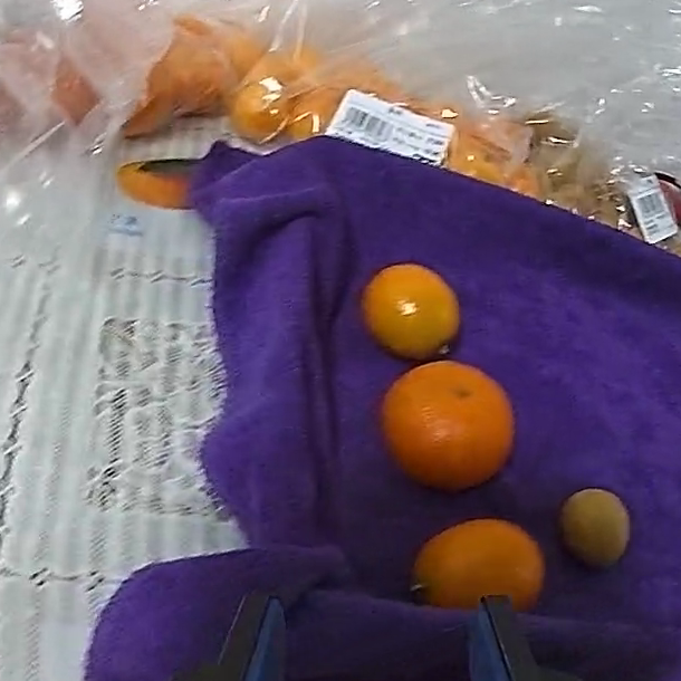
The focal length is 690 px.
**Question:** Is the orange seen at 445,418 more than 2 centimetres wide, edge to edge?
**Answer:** yep

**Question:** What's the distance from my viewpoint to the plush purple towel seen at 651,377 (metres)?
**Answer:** about 0.303 metres

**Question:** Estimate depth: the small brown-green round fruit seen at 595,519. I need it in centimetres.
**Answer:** about 21.2 centimetres

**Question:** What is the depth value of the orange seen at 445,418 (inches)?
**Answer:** about 8.0 inches

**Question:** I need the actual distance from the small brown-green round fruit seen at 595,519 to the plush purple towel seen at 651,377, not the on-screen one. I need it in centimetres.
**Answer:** about 12.2 centimetres

